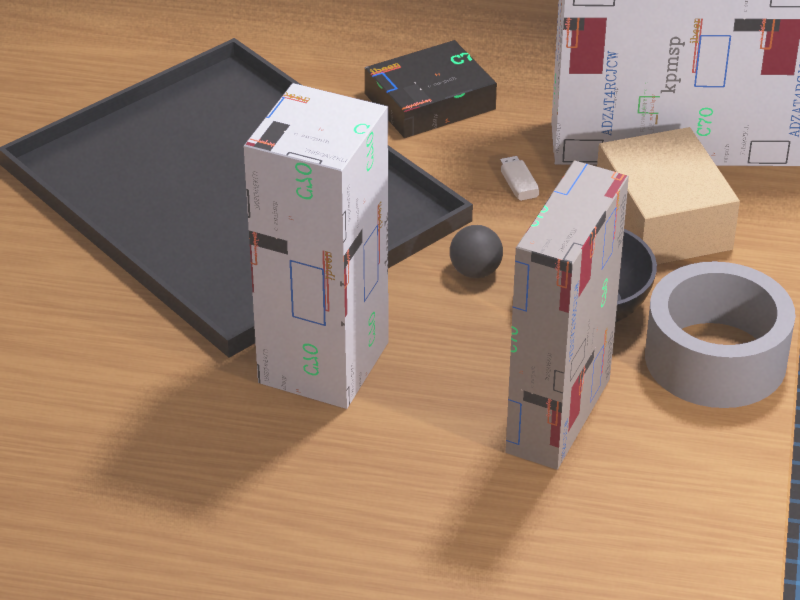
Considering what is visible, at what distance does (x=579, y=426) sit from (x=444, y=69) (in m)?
0.402

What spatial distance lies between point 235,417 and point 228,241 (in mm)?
187

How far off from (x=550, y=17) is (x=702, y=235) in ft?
1.107

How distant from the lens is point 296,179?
1.320 metres

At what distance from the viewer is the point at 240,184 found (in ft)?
5.324

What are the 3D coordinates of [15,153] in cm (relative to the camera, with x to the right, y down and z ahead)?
(-30.5, -11.6, 164.5)

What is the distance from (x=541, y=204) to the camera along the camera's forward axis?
1609 mm

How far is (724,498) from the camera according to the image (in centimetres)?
137.5

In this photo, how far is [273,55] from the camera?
69.31 inches

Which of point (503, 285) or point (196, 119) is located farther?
point (196, 119)

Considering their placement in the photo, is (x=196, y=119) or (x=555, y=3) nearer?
(x=196, y=119)

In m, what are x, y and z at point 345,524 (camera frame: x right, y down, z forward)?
(-0.036, 0.147, 1.357)

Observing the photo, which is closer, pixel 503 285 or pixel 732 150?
pixel 503 285

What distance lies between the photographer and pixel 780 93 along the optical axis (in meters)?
1.599

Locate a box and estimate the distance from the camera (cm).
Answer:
(673,194), 154.1 cm

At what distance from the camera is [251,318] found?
1505mm

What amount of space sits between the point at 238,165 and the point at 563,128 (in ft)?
0.846

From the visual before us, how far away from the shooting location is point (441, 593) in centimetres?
131.3
